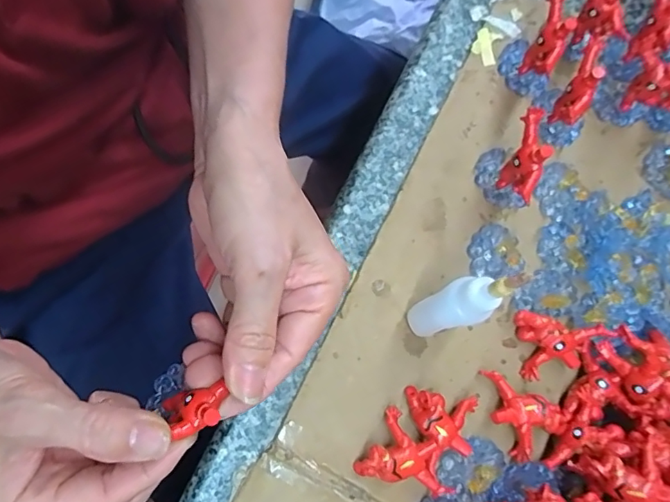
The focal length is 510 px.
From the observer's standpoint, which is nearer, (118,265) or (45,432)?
(45,432)

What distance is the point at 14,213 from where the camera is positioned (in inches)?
12.96

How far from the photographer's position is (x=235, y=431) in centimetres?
26.5

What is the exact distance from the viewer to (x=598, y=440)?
0.28m

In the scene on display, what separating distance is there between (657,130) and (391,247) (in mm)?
197

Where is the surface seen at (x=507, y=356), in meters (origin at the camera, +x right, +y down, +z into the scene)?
(0.097, 0.062, 0.308)

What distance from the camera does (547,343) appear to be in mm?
301

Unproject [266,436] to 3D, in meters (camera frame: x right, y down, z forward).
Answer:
(-0.038, 0.102, 0.269)

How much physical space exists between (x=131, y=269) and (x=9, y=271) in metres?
0.09

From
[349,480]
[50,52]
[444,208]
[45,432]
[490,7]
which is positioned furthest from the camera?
[490,7]

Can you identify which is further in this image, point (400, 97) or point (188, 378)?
point (400, 97)

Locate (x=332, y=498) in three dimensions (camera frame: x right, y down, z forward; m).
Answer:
(-0.002, 0.131, 0.264)

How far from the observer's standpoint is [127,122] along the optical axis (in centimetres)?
33.6

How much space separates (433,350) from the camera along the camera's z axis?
0.978 feet

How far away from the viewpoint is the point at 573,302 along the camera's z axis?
0.32 meters

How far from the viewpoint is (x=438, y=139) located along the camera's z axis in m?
0.34

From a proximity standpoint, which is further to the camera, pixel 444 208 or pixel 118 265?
pixel 118 265

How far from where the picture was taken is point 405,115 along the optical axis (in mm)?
338

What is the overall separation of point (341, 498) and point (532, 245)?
18.6cm

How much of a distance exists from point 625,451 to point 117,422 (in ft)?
0.81

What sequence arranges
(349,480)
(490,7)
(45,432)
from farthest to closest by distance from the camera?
(490,7), (349,480), (45,432)

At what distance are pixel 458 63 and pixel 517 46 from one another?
3.7 cm

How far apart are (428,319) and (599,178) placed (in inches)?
6.17
